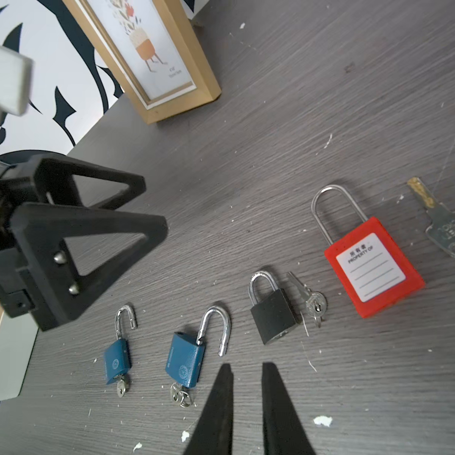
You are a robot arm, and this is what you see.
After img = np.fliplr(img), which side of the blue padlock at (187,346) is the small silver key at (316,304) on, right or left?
left
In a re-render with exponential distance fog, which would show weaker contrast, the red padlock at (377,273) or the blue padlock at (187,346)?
the blue padlock
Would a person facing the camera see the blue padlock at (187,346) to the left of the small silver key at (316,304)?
no
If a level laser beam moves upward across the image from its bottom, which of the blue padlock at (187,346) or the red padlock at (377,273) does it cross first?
the blue padlock
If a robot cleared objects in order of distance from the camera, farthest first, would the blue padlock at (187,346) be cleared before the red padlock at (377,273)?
yes
